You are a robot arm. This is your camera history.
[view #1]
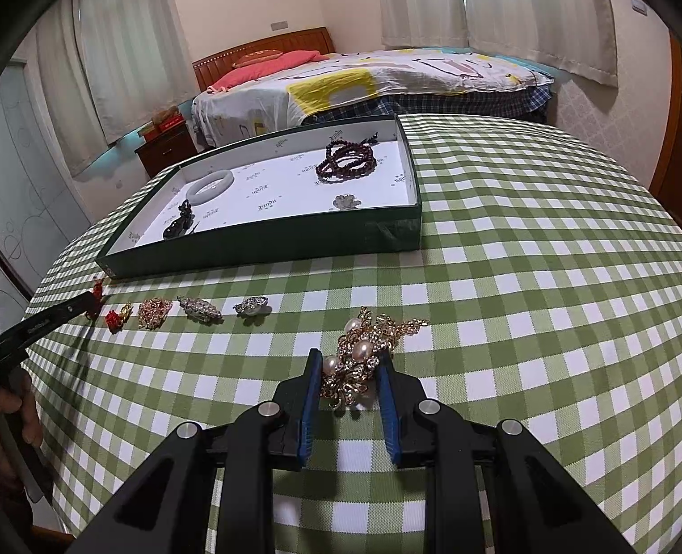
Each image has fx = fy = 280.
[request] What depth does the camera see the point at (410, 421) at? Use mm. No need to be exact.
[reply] around 69 mm
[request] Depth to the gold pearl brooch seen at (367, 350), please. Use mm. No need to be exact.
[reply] around 117 mm
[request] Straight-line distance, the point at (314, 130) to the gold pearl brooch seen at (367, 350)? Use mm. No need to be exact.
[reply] around 292 mm
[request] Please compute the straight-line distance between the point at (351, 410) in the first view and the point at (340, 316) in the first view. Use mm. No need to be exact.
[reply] around 53 mm
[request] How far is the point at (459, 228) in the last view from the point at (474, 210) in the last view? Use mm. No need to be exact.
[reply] around 30 mm
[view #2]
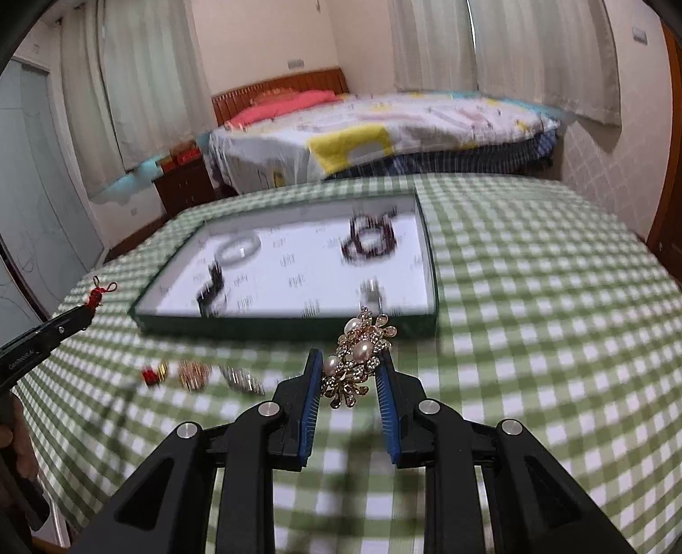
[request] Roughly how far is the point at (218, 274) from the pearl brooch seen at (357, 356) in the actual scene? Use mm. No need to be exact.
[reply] around 242 mm
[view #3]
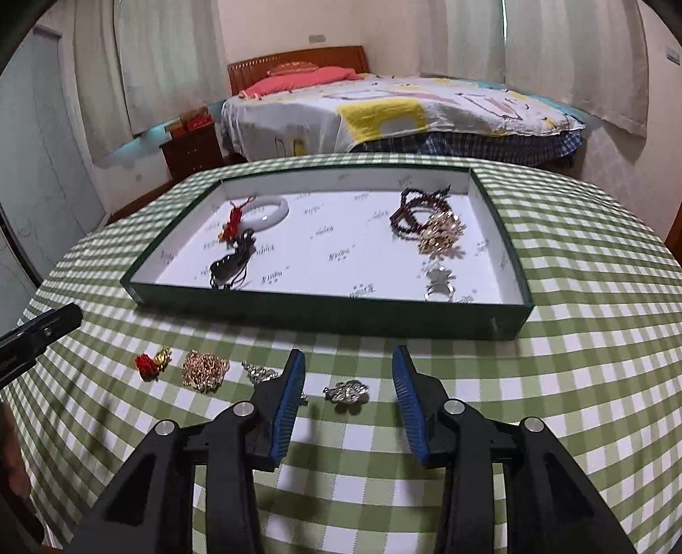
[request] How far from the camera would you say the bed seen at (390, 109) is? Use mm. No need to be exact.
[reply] around 513 mm
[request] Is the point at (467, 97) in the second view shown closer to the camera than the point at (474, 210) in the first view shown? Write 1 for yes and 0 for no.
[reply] 0
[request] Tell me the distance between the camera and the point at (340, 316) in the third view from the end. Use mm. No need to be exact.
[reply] around 150 mm
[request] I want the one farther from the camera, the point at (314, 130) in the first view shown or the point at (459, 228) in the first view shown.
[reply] the point at (314, 130) in the first view shown
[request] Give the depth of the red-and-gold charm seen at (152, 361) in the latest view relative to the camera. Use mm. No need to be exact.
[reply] around 160 mm
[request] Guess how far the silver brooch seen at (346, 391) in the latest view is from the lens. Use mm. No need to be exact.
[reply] around 140 mm
